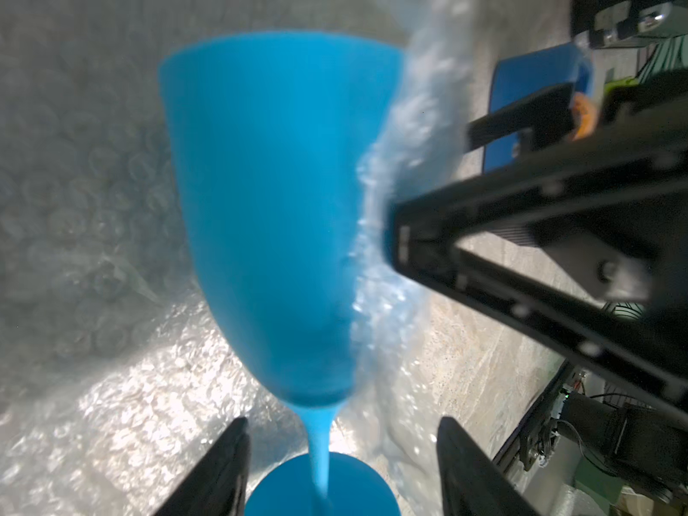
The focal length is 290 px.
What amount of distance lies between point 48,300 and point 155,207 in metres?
0.044

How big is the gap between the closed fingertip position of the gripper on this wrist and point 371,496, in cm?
5.9

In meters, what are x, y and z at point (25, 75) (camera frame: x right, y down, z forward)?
(-0.095, -0.051, 0.086)

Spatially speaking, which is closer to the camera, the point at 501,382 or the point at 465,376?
the point at 465,376

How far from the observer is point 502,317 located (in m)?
0.073

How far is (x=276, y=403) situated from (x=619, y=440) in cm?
44.9

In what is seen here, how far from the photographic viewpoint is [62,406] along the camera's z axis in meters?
0.102

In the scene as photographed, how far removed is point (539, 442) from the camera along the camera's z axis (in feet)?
1.266

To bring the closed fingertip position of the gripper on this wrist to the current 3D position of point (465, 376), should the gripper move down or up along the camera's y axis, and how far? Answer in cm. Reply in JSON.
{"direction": "down", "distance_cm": 5.1}

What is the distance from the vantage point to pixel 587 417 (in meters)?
0.385

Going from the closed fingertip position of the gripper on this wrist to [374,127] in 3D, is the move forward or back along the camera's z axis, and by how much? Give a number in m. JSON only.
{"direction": "back", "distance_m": 0.033}

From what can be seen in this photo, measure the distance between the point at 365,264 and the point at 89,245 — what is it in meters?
0.098

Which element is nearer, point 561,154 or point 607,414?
point 561,154

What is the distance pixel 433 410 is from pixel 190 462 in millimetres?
185

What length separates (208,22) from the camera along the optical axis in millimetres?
110

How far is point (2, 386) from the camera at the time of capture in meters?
0.093

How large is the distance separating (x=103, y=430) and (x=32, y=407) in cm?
2.4

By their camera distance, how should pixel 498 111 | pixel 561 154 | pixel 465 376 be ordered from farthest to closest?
pixel 465 376 > pixel 498 111 > pixel 561 154

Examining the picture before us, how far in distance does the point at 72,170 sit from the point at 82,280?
0.113 ft

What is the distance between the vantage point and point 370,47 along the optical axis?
0.187 ft

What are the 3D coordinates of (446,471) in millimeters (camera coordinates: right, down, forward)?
(28, 54, 77)

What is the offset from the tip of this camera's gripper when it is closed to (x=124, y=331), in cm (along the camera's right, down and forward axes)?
(-8.4, -2.6, 1.5)

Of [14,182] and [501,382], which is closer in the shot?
[14,182]

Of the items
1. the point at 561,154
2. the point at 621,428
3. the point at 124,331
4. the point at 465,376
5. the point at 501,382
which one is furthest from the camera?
the point at 621,428

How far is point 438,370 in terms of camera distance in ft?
0.775

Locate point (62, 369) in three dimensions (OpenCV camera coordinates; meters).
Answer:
(-0.099, 0.037, 0.101)

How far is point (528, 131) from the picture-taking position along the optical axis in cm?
13.3
